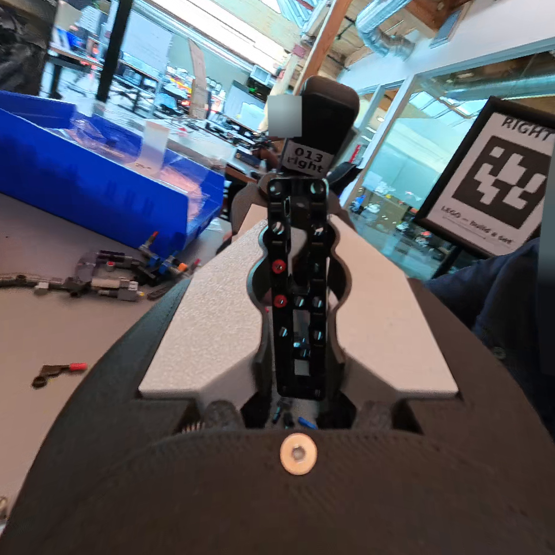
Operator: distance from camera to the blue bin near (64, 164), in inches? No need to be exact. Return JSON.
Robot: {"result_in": 14}
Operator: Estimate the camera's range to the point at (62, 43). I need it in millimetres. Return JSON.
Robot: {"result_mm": 2609}
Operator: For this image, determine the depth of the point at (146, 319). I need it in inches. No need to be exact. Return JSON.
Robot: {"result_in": 3}
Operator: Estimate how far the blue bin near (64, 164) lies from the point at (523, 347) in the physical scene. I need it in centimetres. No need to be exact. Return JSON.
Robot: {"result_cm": 59}
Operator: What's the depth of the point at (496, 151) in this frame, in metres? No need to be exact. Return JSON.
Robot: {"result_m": 0.57}
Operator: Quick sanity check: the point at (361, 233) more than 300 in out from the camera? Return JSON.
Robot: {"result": false}
